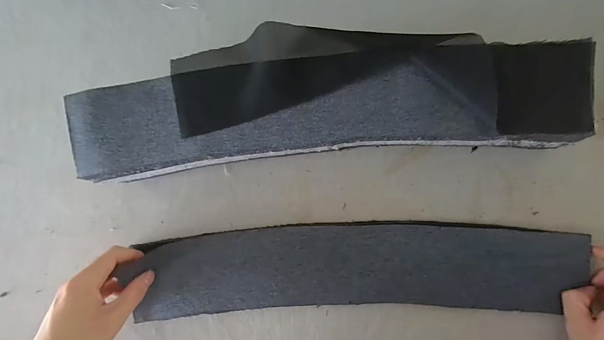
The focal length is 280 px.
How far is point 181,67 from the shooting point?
0.921 ft

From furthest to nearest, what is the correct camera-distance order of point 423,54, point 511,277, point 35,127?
1. point 35,127
2. point 511,277
3. point 423,54

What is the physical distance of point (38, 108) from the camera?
14.25 inches

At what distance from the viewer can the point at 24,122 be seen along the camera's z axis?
14.26 inches

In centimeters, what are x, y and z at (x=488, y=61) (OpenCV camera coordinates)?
(16.5, -9.5, 24.6)

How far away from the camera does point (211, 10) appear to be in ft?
1.175

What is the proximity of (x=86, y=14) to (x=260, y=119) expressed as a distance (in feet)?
0.983

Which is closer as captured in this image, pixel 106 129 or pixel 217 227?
pixel 106 129

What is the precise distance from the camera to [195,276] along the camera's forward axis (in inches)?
12.88

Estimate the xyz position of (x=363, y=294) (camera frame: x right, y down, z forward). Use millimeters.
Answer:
(69, 139, 315)

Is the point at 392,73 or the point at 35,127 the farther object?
the point at 35,127

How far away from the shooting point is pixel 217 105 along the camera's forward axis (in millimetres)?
277

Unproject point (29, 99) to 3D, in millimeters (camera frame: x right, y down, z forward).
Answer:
(-347, -90, 363)

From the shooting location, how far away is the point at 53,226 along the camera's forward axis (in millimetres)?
353

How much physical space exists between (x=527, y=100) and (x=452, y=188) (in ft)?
0.383

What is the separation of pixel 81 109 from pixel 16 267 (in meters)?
0.229

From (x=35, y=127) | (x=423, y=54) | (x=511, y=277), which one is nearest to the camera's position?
(x=423, y=54)

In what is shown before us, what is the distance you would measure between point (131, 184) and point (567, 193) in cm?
51.1

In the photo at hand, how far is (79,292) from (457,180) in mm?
406

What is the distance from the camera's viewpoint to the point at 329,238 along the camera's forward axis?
0.323m

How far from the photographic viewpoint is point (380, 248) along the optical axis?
317 millimetres

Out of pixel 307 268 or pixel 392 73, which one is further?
pixel 307 268

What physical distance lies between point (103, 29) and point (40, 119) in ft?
0.457
